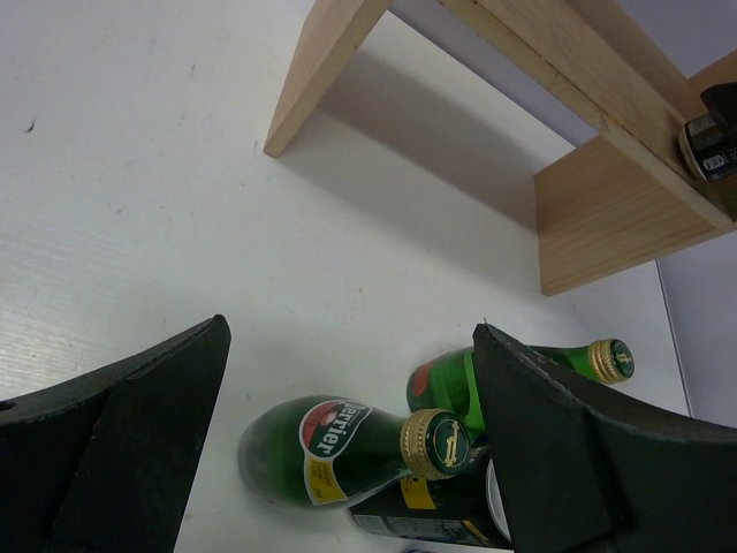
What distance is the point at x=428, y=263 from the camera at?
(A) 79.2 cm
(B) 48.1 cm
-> (B) 48.1 cm
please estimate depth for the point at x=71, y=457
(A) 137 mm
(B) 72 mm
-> (B) 72 mm
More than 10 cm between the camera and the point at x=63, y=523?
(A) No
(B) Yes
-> (A) No
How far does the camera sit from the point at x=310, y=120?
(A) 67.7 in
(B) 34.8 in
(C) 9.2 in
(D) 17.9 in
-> (D) 17.9 in
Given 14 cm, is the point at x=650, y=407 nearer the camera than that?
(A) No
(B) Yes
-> (B) Yes
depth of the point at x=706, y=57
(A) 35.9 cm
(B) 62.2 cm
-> (B) 62.2 cm
